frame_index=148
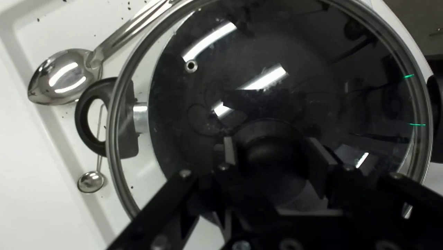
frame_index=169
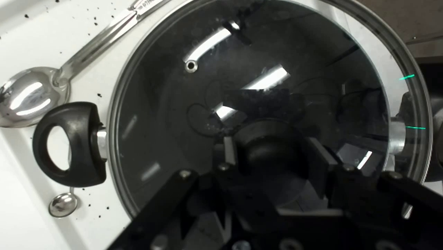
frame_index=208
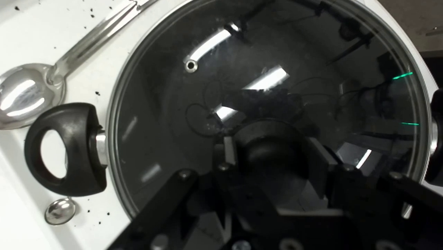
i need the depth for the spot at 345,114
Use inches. 8.6 inches
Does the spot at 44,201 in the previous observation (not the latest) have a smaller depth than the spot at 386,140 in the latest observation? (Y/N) N
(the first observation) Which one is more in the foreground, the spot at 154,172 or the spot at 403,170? the spot at 403,170
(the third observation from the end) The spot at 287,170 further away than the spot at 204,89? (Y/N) N
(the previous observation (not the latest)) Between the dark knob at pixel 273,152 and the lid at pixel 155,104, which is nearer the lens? the dark knob
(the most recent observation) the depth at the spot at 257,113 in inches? 8.5 inches
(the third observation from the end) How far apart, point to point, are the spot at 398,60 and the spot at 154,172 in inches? 12.9 inches
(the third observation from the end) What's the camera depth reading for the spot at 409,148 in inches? 8.3 inches
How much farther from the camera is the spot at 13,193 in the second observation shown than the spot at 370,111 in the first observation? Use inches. 5.8 inches
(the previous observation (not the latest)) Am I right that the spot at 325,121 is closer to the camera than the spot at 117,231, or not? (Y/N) Y
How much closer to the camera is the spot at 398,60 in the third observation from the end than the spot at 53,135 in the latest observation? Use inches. 5.1 inches
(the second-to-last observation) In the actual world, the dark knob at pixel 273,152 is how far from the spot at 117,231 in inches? 12.8 inches
